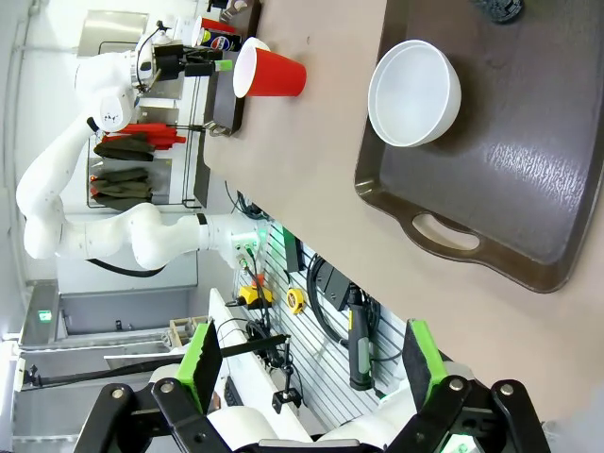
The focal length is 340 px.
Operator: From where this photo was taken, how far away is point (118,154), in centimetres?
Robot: 332.8 cm
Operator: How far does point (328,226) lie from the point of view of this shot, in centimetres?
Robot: 53.1 cm
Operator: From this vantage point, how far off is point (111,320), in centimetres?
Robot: 394.8 cm
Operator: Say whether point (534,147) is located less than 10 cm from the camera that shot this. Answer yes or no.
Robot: No
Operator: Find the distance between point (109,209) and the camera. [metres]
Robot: 3.643 m
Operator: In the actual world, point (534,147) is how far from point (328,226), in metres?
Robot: 0.334 m
